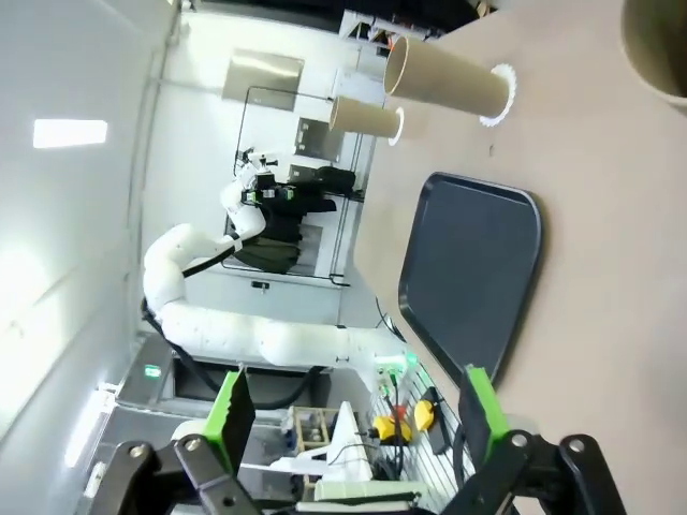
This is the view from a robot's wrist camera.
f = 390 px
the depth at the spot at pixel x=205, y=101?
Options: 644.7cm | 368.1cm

368.1cm

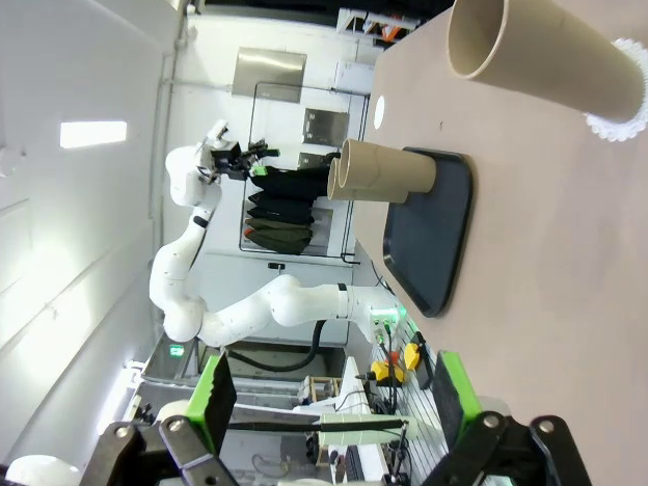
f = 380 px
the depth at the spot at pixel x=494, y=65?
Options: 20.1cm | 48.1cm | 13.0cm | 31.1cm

20.1cm

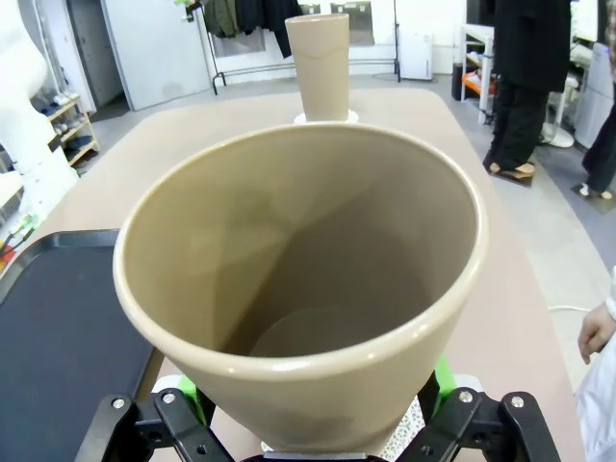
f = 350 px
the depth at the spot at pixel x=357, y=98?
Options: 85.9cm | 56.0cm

56.0cm

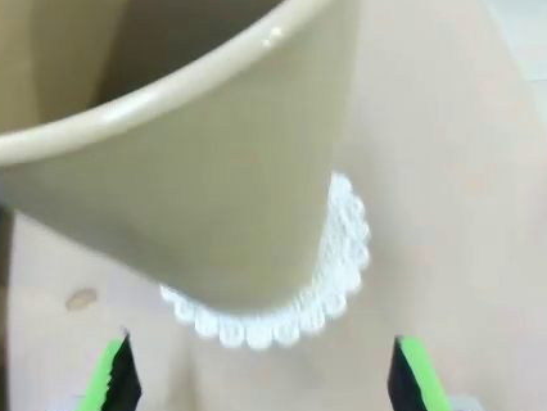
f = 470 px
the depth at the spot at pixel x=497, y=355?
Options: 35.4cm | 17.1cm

17.1cm

